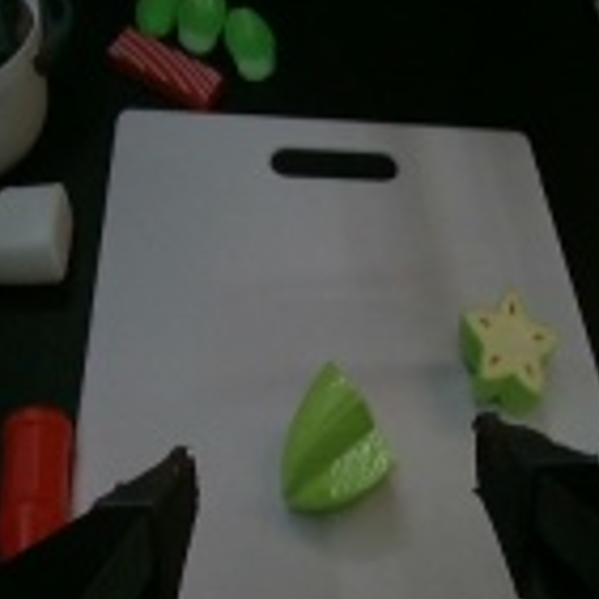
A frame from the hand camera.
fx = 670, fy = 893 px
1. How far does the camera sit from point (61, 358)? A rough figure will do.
33 cm
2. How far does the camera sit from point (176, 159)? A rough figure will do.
39 cm
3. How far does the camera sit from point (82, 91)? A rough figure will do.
42 cm
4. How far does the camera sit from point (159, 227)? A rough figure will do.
36 cm
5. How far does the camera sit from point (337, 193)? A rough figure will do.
38 cm
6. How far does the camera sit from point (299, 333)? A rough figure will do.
33 cm
